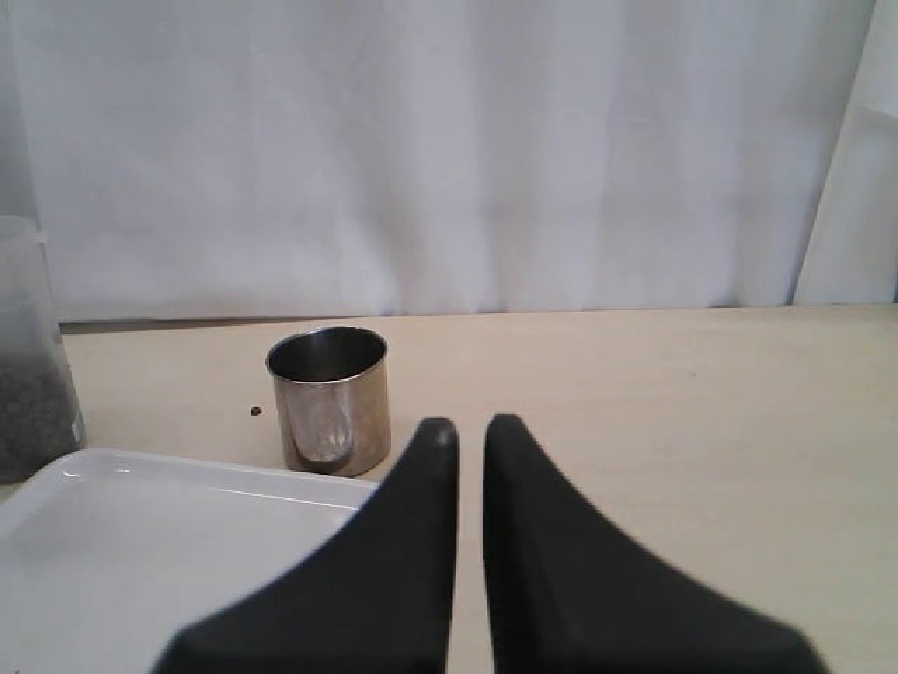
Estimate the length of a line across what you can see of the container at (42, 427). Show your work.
Physical size ≈ 15.6 cm
Edges: (42, 243), (42, 466)
Size in pixels = 466 − 243 = 223 px
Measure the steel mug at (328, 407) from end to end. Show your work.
Physical size ≈ 10.9 cm
Edges: (325, 328), (332, 474)
Size in pixels = √((332 − 325)² + (474 − 328)²) = 146 px
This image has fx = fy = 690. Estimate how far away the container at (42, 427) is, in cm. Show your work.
Distance = focal length × physical size / size in pixels = 690 × 15.6 / 223 = 48.3 cm
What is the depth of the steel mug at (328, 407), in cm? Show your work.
Distance = focal length × physical size / size in pixels = 690 × 10.9 / 146 = 51.5 cm
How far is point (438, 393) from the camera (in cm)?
57.9
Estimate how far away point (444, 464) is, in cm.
9.6
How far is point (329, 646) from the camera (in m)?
0.052
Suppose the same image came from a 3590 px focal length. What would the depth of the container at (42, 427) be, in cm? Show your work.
Distance = focal length × physical size / size in pixels = 3590 × 15.6 / 223 = 251.1 cm
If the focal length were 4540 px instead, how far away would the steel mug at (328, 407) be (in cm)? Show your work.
Distance = focal length × physical size / size in pixels = 4540 × 10.9 / 146 = 338.9 cm
